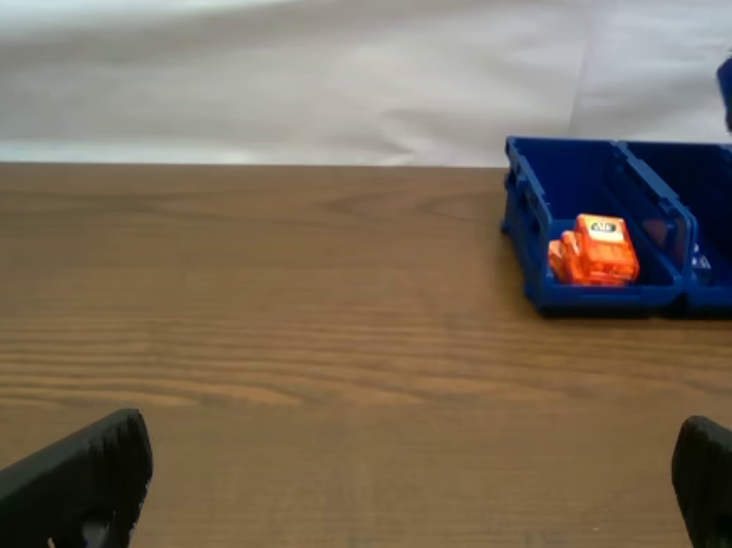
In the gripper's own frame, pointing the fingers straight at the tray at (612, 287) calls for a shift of 129 millimetres right and 116 millimetres down.
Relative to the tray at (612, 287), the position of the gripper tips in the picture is lower.
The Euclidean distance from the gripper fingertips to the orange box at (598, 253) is 328 millimetres.
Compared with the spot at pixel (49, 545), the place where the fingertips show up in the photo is higher.
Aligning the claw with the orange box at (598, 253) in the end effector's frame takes 124 millimetres right and 104 millimetres down.
